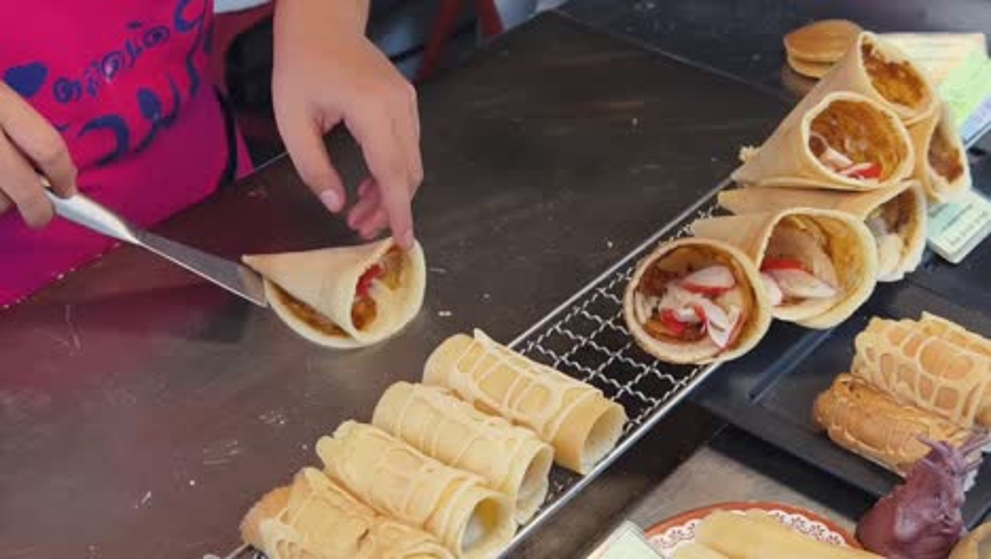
range the folded crepe at pixel column 871, row 208 to the metal spatula at pixel column 161, row 246: 0.45m
max dimension of the folded crepe at pixel column 871, row 208: 0.13m
